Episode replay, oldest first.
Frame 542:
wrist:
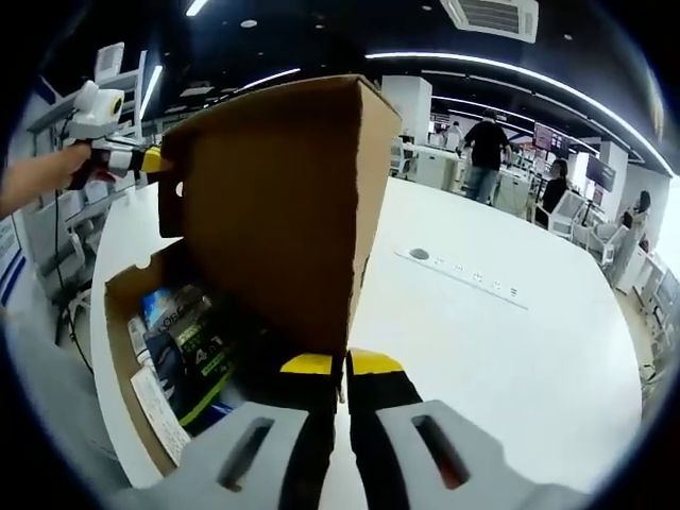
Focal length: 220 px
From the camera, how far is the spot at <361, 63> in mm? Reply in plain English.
Seen from the camera, the spot at <361, 63> lies at a depth of 3609 millimetres.
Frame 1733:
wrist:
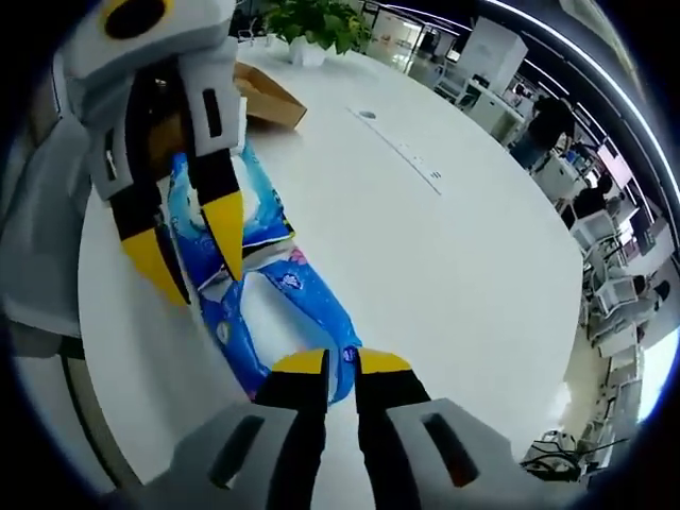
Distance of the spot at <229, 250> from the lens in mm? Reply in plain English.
The distance from the camera to the spot at <229, 250> is 103 millimetres.
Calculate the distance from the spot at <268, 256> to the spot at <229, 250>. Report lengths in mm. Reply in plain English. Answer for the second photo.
The vector from the spot at <268, 256> to the spot at <229, 250> has a length of 69 millimetres.
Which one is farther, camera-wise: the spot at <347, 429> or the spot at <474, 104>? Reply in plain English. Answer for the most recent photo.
Of the spot at <347, 429> and the spot at <474, 104>, the one with the larger depth is the spot at <474, 104>.
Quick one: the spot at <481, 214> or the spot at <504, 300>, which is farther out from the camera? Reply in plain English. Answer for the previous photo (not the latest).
Checking the spot at <504, 300> against the spot at <481, 214>, the farther from the camera turns out to be the spot at <481, 214>.
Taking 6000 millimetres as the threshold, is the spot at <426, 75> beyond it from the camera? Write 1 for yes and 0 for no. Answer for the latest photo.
0
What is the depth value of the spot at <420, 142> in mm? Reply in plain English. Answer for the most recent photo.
The camera sees the spot at <420, 142> at a depth of 420 millimetres.
